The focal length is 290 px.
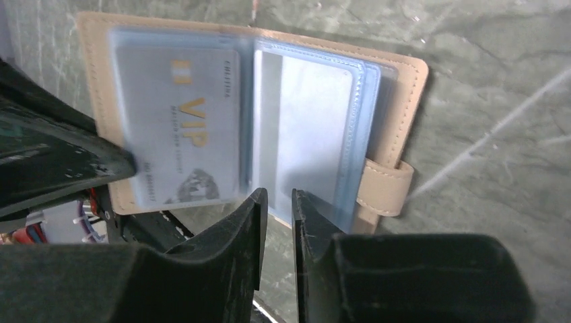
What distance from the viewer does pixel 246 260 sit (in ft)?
0.285

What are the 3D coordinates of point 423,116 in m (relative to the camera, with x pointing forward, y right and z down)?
(0.116, 0.053, -0.017)

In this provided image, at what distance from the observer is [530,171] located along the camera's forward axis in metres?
0.099

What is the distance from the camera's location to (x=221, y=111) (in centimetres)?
14.6

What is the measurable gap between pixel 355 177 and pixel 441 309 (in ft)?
0.318

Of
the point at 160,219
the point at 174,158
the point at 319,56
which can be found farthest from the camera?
the point at 160,219

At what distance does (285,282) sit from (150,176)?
0.107m

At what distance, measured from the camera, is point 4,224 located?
274 mm

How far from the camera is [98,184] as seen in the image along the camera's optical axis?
14.6cm

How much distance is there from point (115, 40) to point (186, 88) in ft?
0.109

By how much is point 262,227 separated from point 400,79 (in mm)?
84

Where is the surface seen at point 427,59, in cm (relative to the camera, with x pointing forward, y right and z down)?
(11.1, 5.2, -3.8)

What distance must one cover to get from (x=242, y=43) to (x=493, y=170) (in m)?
0.116

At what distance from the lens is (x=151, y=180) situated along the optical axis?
15.5 cm

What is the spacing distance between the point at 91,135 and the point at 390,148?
5.41 inches

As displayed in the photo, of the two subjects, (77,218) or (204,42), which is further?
(77,218)

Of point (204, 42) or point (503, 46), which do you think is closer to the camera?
point (503, 46)

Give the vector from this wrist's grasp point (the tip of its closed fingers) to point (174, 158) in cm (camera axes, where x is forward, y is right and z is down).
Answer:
(0.3, -5.5, -2.0)

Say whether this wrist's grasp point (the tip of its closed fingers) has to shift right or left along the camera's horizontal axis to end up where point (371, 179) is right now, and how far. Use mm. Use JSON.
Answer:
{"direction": "right", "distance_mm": 39}

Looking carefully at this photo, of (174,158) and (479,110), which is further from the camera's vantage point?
(174,158)

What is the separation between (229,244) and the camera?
7.7 centimetres

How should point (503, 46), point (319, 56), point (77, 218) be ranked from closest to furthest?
1. point (503, 46)
2. point (319, 56)
3. point (77, 218)

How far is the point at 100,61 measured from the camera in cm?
12.5

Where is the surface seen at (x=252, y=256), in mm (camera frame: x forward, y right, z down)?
(100, -13, 33)

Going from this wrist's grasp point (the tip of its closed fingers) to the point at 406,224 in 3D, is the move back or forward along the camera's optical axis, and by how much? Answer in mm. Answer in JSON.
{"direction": "back", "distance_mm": 18}

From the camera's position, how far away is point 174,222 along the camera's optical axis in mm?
265

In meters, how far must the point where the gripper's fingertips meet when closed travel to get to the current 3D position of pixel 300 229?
0.059
